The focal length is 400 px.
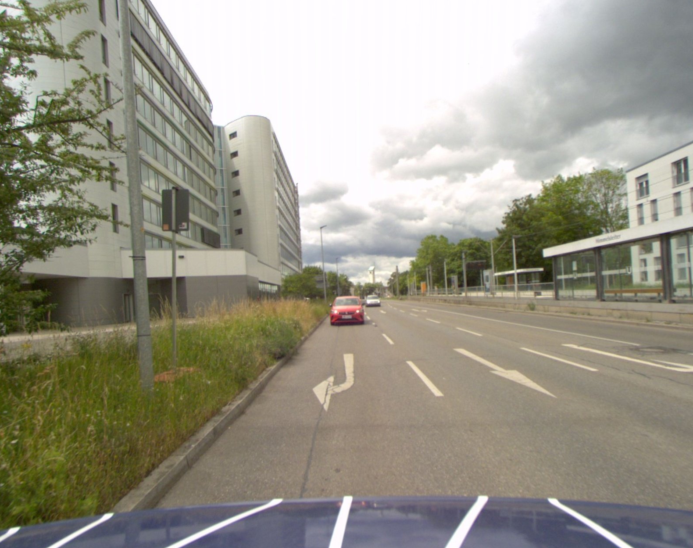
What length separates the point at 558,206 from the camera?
63.1 meters

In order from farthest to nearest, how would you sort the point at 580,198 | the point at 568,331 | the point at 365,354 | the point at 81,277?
the point at 580,198, the point at 81,277, the point at 568,331, the point at 365,354

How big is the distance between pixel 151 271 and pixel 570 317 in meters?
30.1

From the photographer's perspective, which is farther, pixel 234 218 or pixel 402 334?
pixel 234 218

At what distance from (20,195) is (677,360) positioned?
1083 centimetres

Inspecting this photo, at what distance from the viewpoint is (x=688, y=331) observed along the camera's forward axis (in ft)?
38.0

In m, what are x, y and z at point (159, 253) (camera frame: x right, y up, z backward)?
(-15.37, 1.64, -33.22)

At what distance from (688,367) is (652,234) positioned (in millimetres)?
8304

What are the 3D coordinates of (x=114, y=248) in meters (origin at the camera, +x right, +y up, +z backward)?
(-17.75, 1.86, -30.88)

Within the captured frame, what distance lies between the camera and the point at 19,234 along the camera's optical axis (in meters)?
5.29

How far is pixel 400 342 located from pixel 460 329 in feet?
13.1

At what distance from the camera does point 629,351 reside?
8.76 meters

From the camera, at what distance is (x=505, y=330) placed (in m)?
14.1

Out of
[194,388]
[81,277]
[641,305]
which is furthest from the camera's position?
[81,277]

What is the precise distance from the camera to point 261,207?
2621 inches

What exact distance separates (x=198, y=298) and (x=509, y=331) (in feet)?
91.5

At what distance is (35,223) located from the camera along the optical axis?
5.39 m

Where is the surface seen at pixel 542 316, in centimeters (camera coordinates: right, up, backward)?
(959, -207, -1929)

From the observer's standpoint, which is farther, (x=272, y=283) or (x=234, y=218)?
(x=234, y=218)

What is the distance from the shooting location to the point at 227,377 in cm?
568

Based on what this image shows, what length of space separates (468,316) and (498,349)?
11797 millimetres

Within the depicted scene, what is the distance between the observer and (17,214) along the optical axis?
5195 millimetres

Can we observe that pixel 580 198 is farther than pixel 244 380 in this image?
Yes
